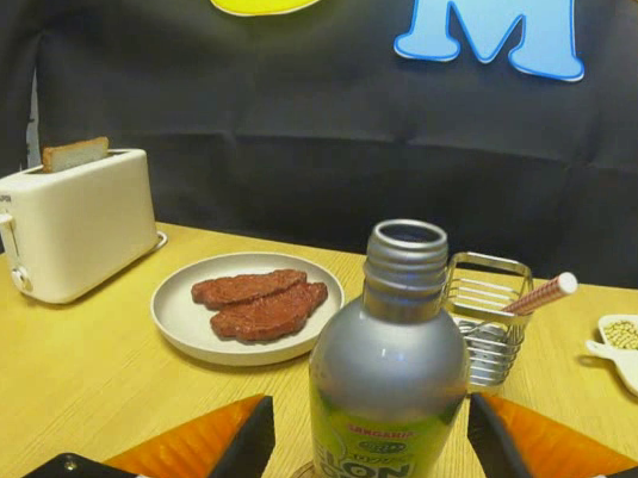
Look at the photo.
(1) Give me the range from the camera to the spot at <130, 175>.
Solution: That's 511mm.
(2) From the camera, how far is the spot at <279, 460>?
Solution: 221mm or so.
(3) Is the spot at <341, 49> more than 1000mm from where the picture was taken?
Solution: No
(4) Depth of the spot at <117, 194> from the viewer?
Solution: 493mm from the camera.
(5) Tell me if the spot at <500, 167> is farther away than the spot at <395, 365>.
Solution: Yes
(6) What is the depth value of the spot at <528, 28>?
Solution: Its depth is about 467mm.
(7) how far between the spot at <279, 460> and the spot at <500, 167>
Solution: Straight line: 548mm.
